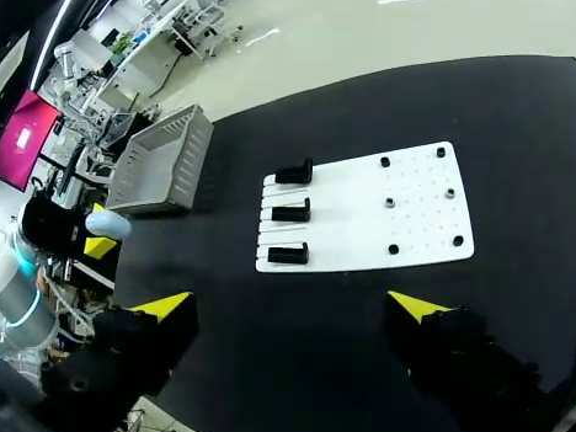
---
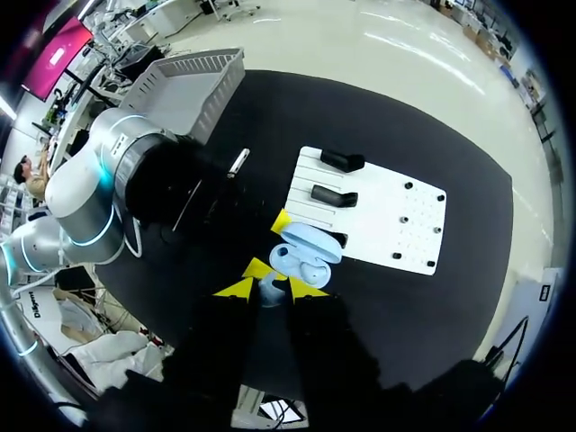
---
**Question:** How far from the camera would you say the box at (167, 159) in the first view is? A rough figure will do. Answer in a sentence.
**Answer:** Measured from the camera, the box at (167, 159) in the first view is 65 cm away.

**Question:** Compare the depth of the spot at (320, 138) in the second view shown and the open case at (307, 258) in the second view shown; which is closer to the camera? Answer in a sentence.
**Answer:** Checking the spot at (320, 138) in the second view shown against the open case at (307, 258) in the second view shown, the one with less depth is the open case at (307, 258) in the second view shown.

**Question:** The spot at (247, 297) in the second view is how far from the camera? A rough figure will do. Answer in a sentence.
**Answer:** Relative to the camera, the spot at (247, 297) in the second view sits at a depth of 9 cm.

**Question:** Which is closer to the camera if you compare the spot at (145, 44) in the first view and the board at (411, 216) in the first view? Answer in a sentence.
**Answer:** Of the spot at (145, 44) in the first view and the board at (411, 216) in the first view, the shallower in depth is the board at (411, 216) in the first view.

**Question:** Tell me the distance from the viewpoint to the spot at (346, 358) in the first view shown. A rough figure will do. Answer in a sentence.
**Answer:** From where the picture was taken, the spot at (346, 358) in the first view shown is about 28 cm away.

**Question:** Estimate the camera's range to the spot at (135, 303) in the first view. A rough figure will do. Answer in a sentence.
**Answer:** From the lens, the spot at (135, 303) in the first view is about 52 cm away.

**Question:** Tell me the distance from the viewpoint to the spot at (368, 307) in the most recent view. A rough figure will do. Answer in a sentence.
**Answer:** The camera's distance to the spot at (368, 307) in the most recent view comes out to 26 cm.

